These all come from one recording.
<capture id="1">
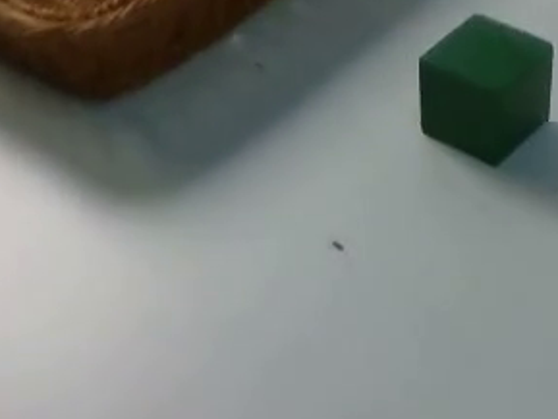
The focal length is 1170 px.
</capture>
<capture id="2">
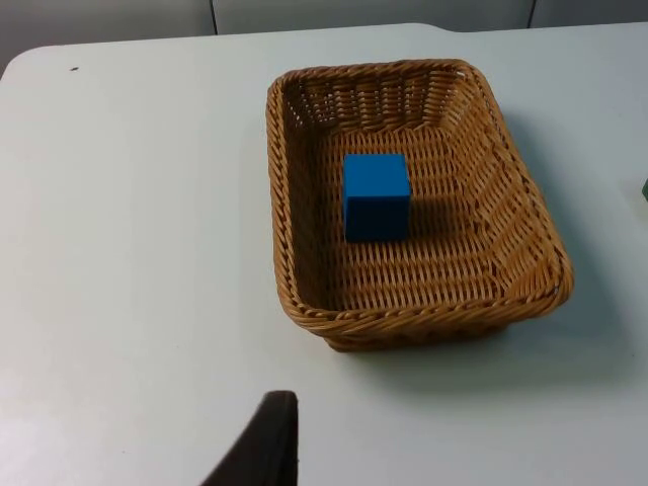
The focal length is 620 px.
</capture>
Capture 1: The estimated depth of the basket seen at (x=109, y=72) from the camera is 65.4 cm.
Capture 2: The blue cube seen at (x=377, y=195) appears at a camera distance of 47.5 cm.
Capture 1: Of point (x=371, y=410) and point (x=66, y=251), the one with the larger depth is point (x=66, y=251).
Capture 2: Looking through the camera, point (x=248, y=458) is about 8.9 cm away.
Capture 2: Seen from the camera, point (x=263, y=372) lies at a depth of 45.1 cm.
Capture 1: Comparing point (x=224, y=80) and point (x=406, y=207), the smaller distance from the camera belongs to point (x=406, y=207).
